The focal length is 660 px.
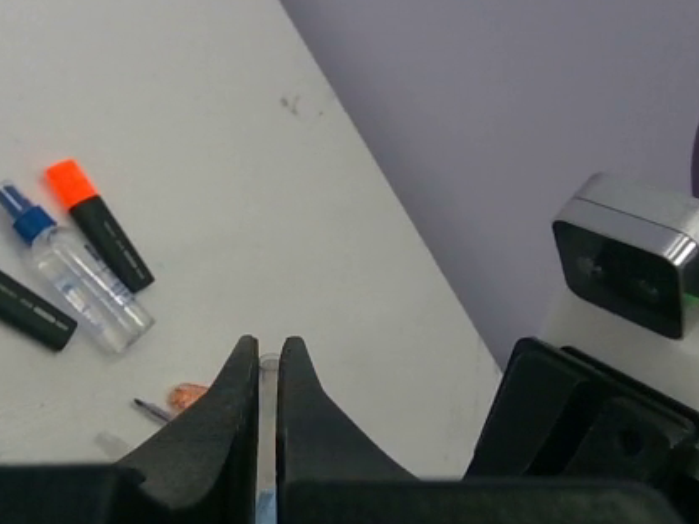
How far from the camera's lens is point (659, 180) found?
657 mm

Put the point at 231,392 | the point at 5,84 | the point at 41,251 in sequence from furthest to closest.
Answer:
1. the point at 5,84
2. the point at 41,251
3. the point at 231,392

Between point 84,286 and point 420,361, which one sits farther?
point 420,361

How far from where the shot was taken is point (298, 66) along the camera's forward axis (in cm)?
76.0

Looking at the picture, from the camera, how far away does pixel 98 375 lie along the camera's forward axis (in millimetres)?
402

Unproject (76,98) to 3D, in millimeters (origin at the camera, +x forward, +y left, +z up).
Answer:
(503, 215, 129)

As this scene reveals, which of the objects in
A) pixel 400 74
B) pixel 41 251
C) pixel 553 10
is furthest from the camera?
pixel 400 74

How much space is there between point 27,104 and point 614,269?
429mm

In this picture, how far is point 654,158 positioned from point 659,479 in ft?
1.748

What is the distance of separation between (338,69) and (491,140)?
0.222 m

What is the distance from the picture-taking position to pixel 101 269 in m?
0.410

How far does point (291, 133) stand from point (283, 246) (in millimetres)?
154

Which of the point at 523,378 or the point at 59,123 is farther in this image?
the point at 59,123

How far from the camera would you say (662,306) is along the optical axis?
0.199 m

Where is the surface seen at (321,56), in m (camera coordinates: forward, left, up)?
(0.844, 0.037, 0.263)

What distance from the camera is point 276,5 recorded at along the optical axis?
2.611ft

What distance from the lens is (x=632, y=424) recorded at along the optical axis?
19.7 cm

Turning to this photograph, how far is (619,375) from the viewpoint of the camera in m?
0.218

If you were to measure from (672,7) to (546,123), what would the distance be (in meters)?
0.150

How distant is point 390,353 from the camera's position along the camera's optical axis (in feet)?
2.027

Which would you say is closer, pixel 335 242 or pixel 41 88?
pixel 41 88

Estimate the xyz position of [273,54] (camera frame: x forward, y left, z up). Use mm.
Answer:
(734, 86, 232)

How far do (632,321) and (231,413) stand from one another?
0.157 m
